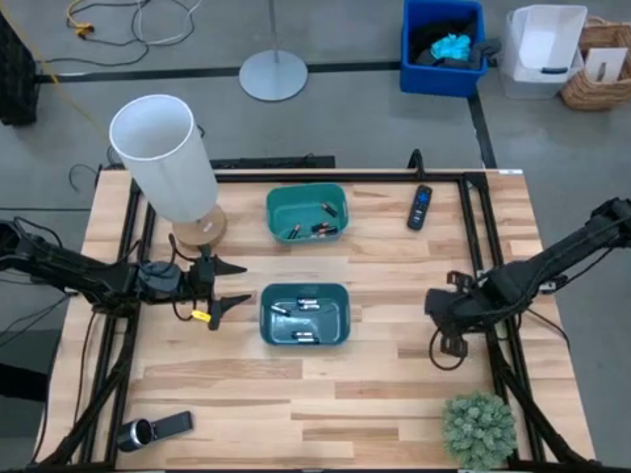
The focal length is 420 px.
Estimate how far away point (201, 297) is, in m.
0.874
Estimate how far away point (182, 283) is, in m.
0.857
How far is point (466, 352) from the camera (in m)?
0.846
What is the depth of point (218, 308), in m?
0.850
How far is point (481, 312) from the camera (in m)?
0.753
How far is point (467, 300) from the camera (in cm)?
77.3
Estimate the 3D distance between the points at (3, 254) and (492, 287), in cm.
86.8
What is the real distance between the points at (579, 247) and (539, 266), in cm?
6.8
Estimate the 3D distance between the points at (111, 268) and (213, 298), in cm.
20.7
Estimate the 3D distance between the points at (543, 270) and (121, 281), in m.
0.774
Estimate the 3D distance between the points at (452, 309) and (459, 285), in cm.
16.1
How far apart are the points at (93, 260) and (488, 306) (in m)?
0.736
